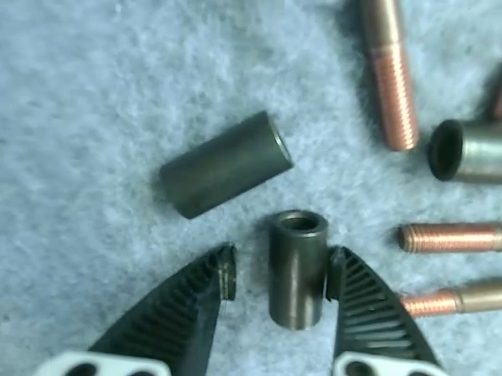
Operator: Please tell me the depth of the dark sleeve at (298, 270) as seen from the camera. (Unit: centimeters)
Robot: 10.4
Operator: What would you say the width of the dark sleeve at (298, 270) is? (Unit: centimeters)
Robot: 1.7
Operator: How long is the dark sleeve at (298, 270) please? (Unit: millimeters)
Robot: 37
